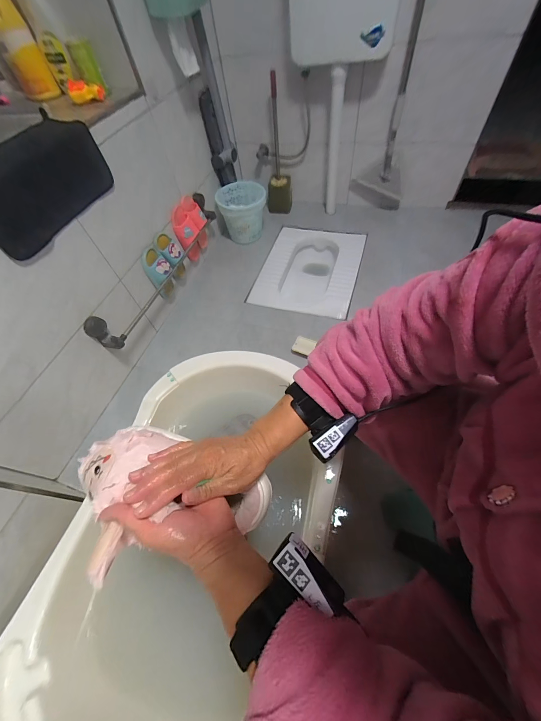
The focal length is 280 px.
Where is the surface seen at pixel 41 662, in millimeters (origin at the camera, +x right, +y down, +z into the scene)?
(-389, 513, 473)

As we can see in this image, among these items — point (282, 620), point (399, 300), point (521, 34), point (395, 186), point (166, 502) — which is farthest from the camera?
point (395, 186)

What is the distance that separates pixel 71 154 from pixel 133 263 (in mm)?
311

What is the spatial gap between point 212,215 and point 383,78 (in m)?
0.80

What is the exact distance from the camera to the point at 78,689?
46.8 cm

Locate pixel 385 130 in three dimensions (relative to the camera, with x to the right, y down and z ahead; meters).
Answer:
(0.500, -1.004, 1.211)

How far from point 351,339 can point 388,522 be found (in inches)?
24.26

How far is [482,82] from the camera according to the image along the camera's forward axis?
40.04 inches

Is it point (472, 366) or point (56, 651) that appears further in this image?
point (56, 651)

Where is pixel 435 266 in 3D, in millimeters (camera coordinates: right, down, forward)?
(757, -432, 1278)

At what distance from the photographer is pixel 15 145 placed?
0.67 m

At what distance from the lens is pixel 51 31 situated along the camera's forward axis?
0.81 metres

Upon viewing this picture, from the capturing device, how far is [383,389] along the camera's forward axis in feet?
1.12

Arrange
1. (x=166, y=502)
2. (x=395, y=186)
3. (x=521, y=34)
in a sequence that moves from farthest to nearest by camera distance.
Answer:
(x=395, y=186) → (x=521, y=34) → (x=166, y=502)

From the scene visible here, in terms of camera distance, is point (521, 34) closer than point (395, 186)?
Yes

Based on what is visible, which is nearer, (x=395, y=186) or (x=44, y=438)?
(x=44, y=438)

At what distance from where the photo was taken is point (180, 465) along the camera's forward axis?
31.4 cm

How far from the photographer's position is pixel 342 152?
1.28 metres

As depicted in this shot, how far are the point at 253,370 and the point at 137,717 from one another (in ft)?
2.19

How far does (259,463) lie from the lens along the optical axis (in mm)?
339

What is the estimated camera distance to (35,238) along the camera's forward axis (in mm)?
671

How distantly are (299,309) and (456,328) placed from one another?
0.92m

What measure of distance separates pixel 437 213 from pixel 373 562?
1.49m
